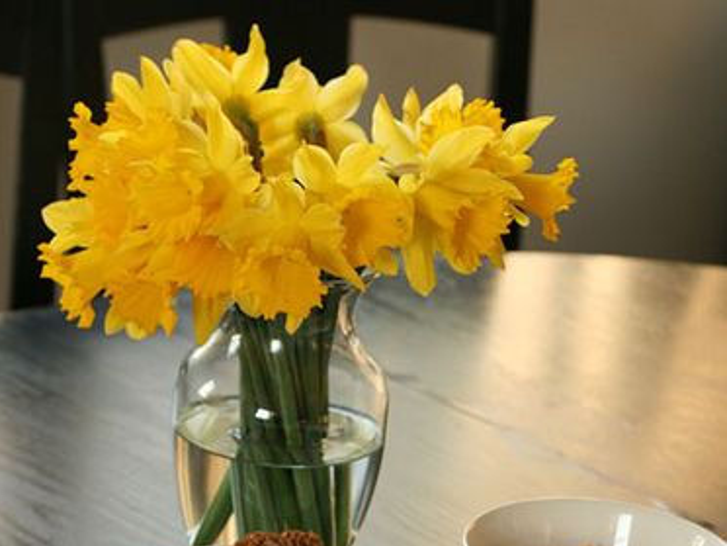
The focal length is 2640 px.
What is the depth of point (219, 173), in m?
1.299
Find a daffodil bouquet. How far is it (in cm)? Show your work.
Pixel: (280, 227)
Edges: (45, 274), (573, 165)
Apparent span = √((573 - 45)² + (274 - 165)²) = 539 px
Real span ≈ 27.2 cm
Distance = focal length × real span / apparent span = 2640 × 27.2 / 539 = 133.2 cm
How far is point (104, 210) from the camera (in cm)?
131.4
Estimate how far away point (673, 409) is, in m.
1.864
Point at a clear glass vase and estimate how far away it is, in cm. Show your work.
Pixel: (280, 427)
Edges: (231, 543), (339, 282)
Apparent span = √((339 - 231)² + (543 - 282)²) = 282 px
Real span ≈ 15.5 cm
Distance = focal length × real span / apparent span = 2640 × 15.5 / 282 = 145.1 cm
